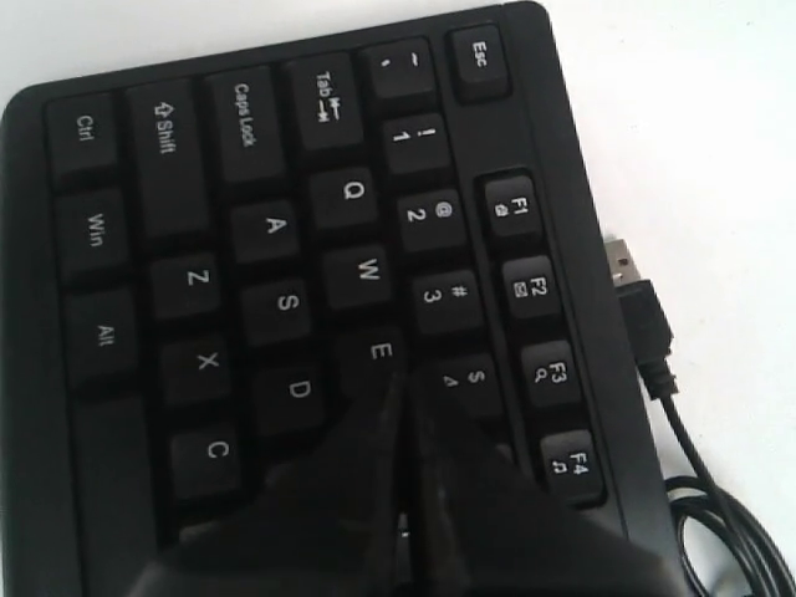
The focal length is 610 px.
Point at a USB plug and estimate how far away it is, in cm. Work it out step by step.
Pixel: (629, 273)
Opposite edges: (622, 240), (668, 395)
Size in pixels = √((668 − 622)² + (395 − 240)²) = 162 px
Actual size ≈ 4.1 cm
Distance = focal length × actual size ÷ size in pixels = 610 × 4.1 ÷ 162 = 15.4 cm
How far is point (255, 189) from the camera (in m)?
0.142
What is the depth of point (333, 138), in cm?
14.3
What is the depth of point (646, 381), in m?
0.150
